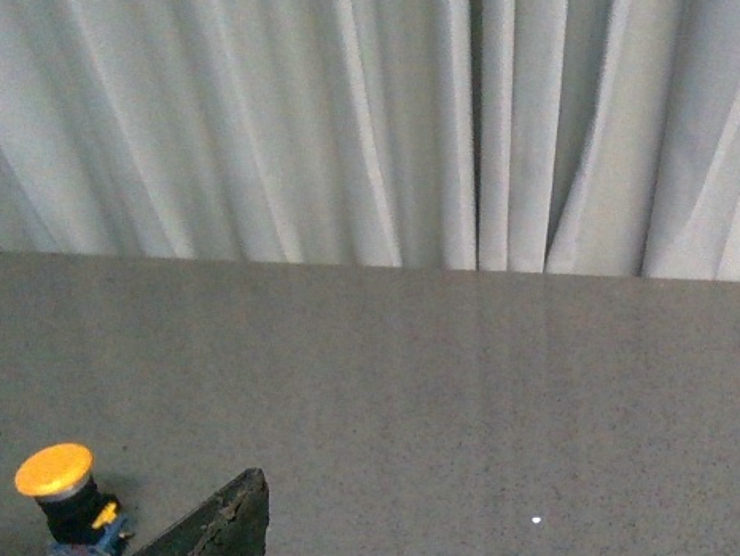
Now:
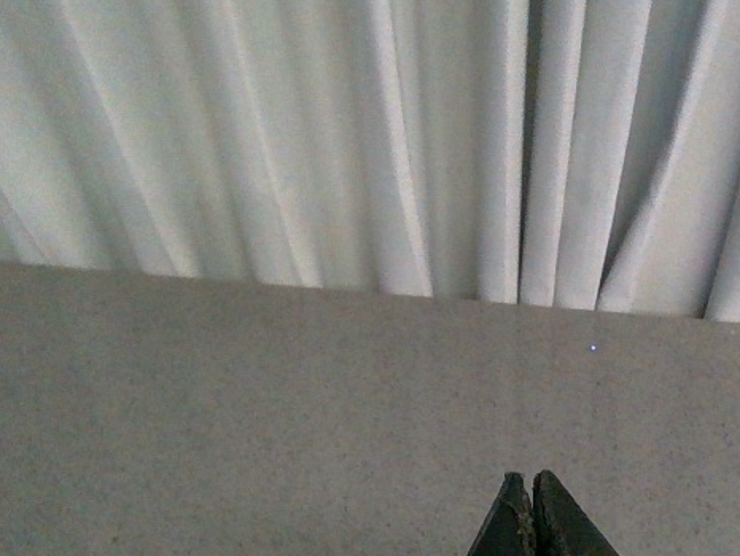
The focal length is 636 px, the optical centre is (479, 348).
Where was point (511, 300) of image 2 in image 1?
[470, 267]
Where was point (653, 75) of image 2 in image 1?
[576, 61]
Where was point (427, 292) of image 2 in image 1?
[397, 263]
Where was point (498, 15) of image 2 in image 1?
[444, 14]
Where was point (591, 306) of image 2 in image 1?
[539, 269]
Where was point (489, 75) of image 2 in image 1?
[439, 66]
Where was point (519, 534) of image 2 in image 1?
on the gripper
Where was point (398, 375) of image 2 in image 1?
[368, 326]
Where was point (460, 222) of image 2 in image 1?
[424, 199]
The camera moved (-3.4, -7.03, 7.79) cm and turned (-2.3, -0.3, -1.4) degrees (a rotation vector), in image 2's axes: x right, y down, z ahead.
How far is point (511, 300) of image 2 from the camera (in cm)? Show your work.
Match in image 1: (470, 267)
Lens distortion: small
With the camera's turn undone = (470, 267) rotated by (2.3, 0.3, 1.4) degrees = (476, 241)
Parallax in y = 241 - 300 = -59 px
Pixels from centre = 241 - 348 = -107 px
Depth = (focal length * move down - pixels from centre * move ahead) / parallax = (636 * (-7.03) - (-107) * 7.79) / (-59) = (-4471.08 - (-833.53)) / (-59) = -3637.55 / (-59) = 61.7 cm
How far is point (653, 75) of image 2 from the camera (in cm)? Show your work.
Match in image 1: (576, 61)
Lens distortion: small
With the camera's turn undone = (576, 61) rotated by (2.3, 0.3, 1.4) degrees = (589, 32)
Parallax in x = 589 - 653 = -64 px
Pixels from centre = 589 - 479 = 110 px
Depth = (focal length * move right - pixels from centre * move ahead) / parallax = (636 * (-3.4) - 110 * 7.79) / (-64) = (-2162.4 - 856.9) / (-64) = -3019.3 / (-64) = 47.2 cm
